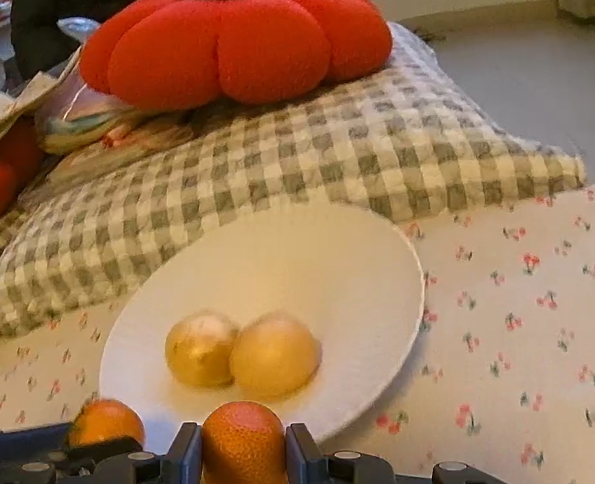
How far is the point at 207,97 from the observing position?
1.527 feet

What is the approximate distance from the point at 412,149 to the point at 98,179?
0.34 m

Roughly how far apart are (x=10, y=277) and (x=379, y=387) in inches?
15.59

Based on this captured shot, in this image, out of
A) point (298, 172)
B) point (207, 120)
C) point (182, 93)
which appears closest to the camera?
point (298, 172)

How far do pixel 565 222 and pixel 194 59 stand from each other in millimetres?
354

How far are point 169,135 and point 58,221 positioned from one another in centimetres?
15.3

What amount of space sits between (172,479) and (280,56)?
0.42m

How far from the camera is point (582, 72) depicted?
1.38 meters

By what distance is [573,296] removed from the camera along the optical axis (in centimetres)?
27.3

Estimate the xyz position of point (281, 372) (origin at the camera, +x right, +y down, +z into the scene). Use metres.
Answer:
(-0.008, 0.069, 0.249)

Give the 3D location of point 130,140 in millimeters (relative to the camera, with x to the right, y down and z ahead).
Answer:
(-196, -128, 550)

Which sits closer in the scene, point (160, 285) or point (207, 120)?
point (160, 285)

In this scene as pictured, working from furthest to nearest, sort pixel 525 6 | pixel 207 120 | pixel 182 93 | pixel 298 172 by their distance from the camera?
pixel 525 6 → pixel 207 120 → pixel 182 93 → pixel 298 172

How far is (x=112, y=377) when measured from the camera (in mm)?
284

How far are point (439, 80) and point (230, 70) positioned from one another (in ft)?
0.69

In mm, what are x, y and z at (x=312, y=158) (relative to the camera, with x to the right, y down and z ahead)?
(13, -68, 390)

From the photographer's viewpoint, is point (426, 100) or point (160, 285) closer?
point (160, 285)

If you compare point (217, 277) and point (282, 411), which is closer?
point (282, 411)

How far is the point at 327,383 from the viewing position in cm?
25.2

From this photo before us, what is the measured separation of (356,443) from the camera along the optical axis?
24.2 cm

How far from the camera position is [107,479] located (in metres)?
0.08

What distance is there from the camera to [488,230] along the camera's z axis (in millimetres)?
337

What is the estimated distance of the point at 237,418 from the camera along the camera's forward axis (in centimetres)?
13.0
